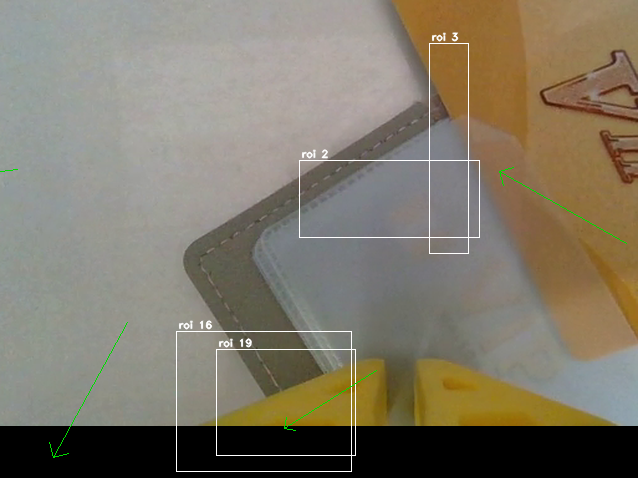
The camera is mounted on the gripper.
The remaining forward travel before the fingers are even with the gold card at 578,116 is 0.014 m.
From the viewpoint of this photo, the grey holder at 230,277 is 0.100 m away.
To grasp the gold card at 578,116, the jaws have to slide right.
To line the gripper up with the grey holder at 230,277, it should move 0.035 m to the left and 0.014 m up.
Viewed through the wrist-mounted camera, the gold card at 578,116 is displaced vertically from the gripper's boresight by 0.048 m up.
